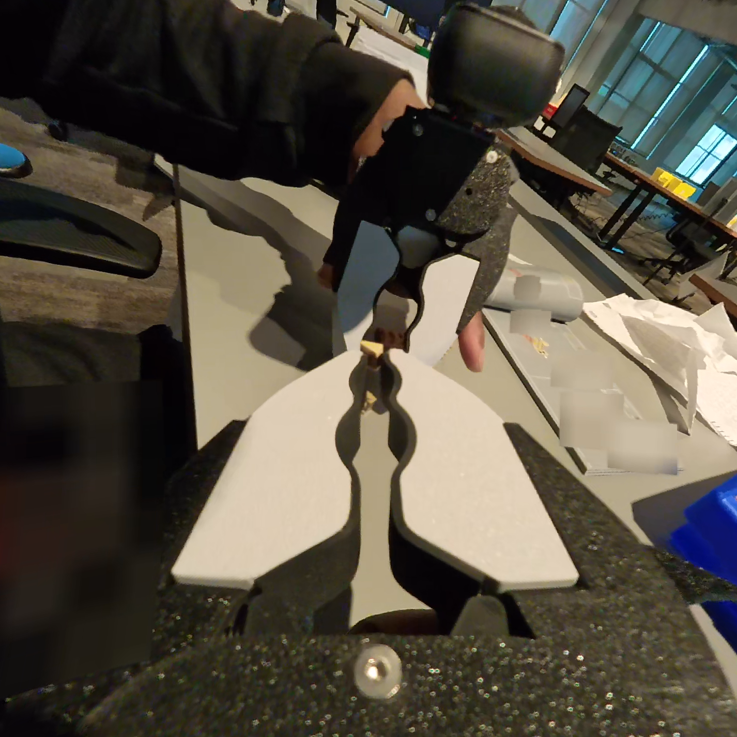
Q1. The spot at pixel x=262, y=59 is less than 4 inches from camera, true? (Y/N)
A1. N

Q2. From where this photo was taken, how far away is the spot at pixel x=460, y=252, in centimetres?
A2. About 23.0 centimetres

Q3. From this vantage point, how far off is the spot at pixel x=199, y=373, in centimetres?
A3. About 22.2 centimetres

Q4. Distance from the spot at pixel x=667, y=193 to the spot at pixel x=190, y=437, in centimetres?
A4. About 489.5 centimetres

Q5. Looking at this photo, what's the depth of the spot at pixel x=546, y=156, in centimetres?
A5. About 254.4 centimetres

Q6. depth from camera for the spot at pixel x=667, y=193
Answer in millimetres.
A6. About 3847 millimetres

